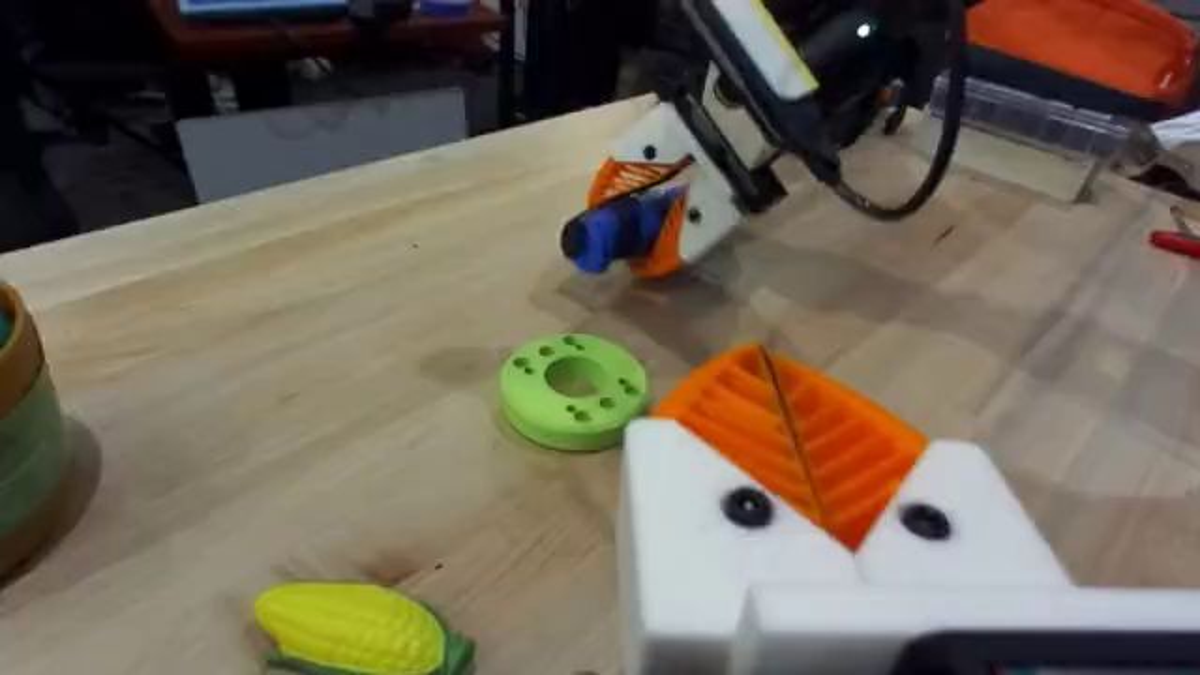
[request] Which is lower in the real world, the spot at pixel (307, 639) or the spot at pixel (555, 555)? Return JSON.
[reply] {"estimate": "spot at pixel (555, 555)"}
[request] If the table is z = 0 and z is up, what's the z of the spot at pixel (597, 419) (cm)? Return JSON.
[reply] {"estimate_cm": 1.9}
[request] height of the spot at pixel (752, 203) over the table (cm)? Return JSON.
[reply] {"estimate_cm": 9.1}
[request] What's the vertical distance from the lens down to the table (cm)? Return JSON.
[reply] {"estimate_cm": 28.8}
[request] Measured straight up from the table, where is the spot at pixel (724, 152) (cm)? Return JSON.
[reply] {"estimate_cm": 11.9}
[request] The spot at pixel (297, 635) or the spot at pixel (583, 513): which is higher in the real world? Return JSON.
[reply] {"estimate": "spot at pixel (297, 635)"}
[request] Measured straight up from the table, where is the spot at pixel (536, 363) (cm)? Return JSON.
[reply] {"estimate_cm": 2.0}
